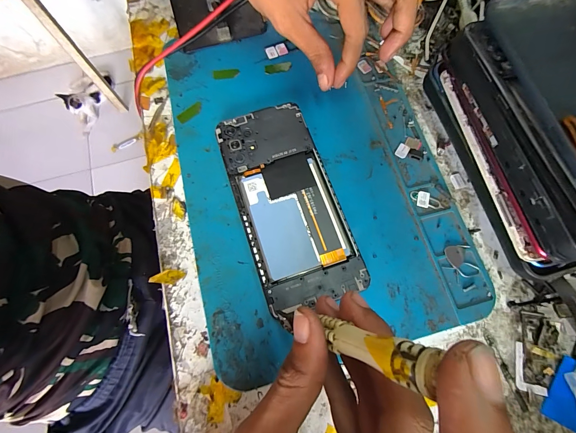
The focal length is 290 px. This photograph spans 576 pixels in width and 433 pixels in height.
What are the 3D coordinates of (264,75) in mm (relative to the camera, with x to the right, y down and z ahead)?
(-21, -126, 261)

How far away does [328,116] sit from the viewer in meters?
0.25

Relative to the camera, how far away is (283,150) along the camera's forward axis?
227mm

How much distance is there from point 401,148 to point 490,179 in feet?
0.22

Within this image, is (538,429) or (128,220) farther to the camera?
(128,220)

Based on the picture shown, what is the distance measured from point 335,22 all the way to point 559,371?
32.7 cm

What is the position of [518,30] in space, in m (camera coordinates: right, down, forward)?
(0.140, -0.113, 0.176)

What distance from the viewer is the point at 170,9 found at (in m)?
0.28

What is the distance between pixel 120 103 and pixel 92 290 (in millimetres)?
1208

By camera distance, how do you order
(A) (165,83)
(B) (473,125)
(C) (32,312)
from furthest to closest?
1. (C) (32,312)
2. (A) (165,83)
3. (B) (473,125)

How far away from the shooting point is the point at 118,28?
139.6 cm

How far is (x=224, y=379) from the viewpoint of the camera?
186mm

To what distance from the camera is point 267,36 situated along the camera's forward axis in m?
0.27

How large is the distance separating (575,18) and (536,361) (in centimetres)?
21.6

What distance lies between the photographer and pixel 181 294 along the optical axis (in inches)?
7.98

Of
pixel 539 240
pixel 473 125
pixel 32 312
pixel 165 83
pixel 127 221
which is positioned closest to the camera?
pixel 539 240

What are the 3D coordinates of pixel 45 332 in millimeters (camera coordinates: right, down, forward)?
(-250, 120, 300)

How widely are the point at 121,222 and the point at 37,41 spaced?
1477 millimetres

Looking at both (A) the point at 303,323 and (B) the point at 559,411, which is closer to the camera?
(A) the point at 303,323

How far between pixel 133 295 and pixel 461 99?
0.43 meters

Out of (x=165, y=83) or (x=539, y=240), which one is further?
(x=165, y=83)

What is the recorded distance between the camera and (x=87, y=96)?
124.6 cm

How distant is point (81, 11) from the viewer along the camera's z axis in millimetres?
1257
